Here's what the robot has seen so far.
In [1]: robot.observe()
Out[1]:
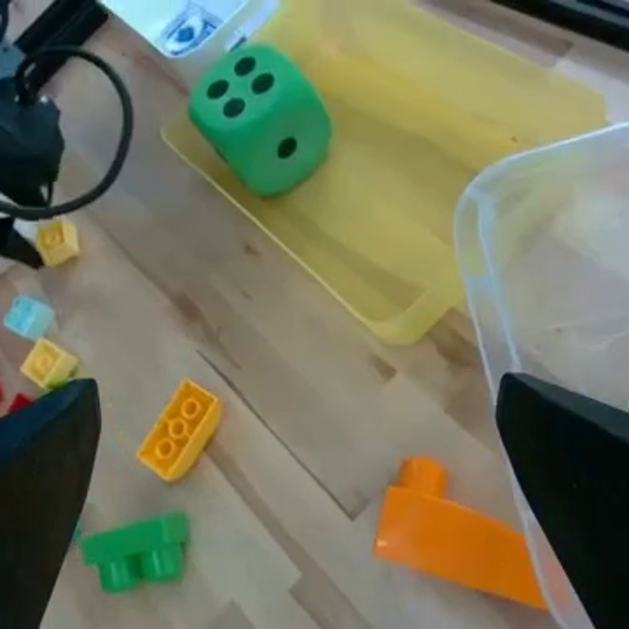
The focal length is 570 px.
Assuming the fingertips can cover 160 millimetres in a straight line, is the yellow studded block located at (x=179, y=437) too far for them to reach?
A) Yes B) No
A
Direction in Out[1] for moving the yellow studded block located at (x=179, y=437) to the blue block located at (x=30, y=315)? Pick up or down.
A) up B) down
A
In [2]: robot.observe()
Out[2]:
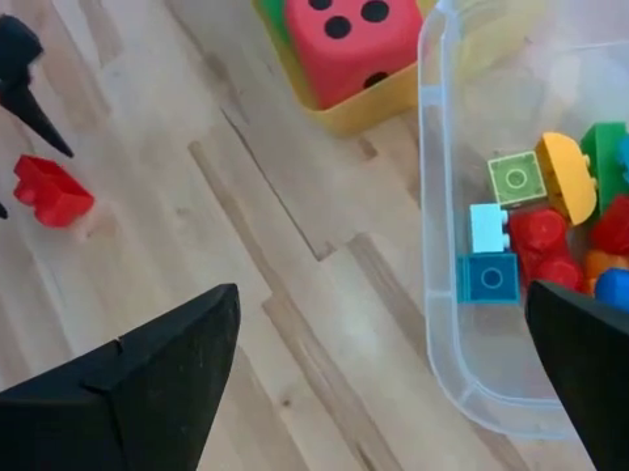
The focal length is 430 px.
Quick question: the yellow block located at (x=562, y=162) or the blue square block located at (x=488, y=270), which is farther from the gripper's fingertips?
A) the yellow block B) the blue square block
A
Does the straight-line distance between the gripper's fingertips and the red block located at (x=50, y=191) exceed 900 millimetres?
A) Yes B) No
B
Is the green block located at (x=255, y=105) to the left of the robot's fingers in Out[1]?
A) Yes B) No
A
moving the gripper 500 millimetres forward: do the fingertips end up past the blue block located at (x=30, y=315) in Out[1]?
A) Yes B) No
A
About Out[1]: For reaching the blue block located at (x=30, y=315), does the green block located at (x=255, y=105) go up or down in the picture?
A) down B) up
A
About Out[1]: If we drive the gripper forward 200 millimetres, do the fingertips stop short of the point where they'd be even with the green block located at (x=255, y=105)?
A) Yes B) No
A
